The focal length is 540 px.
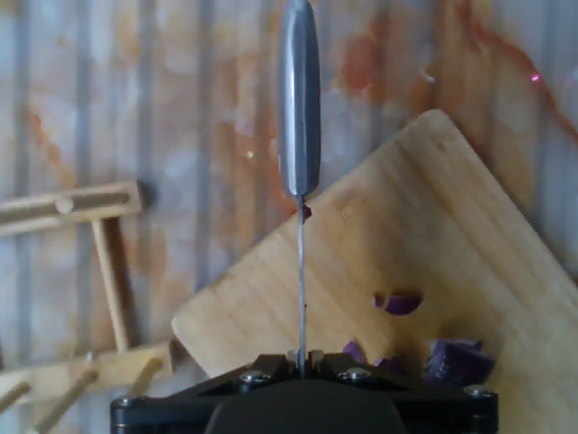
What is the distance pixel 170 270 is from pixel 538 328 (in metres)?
0.261

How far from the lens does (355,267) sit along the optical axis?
0.369 meters

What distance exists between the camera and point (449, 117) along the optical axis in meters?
0.379

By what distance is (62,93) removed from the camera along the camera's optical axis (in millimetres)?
371

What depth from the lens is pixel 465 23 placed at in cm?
37.4

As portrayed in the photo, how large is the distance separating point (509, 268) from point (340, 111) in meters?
0.161

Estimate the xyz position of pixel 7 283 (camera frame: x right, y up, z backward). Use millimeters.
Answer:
(-190, -45, -382)

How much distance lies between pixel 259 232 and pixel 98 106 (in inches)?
5.39

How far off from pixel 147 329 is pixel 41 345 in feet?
0.237

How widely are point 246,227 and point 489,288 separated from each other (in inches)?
6.88

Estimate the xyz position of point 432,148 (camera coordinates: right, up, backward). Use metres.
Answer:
(0.097, 0.046, -0.364)

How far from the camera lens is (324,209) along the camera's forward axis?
0.366 metres

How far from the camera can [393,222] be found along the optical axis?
1.205ft

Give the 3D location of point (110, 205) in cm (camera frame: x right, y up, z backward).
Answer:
(-11.8, 0.8, -36.6)

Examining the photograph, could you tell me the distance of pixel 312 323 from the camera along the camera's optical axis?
370 mm

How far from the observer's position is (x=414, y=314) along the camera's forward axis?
372 millimetres

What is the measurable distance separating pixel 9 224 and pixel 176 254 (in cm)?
11.0

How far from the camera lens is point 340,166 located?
380 millimetres
